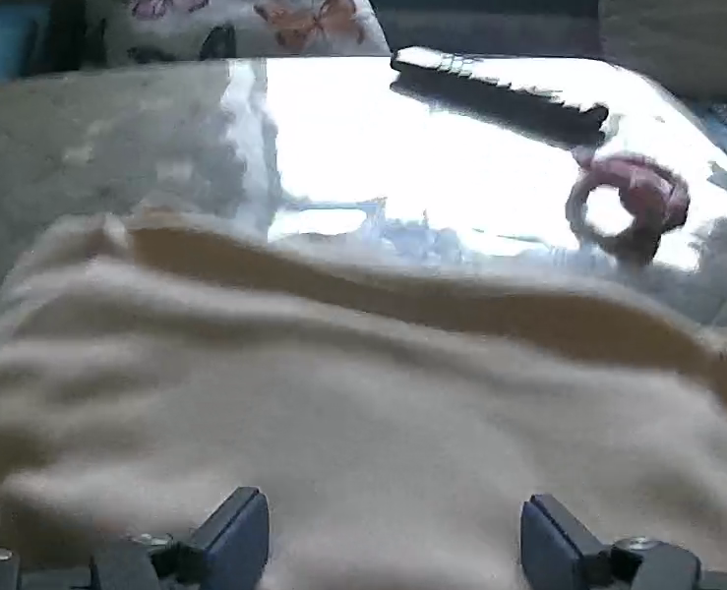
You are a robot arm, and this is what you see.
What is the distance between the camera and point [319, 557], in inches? 6.1
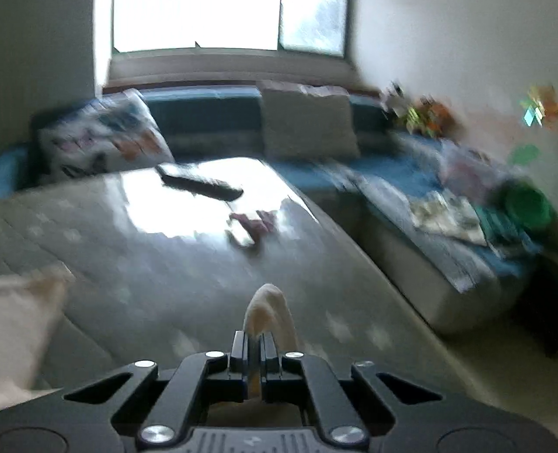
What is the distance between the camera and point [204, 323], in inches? 10.2
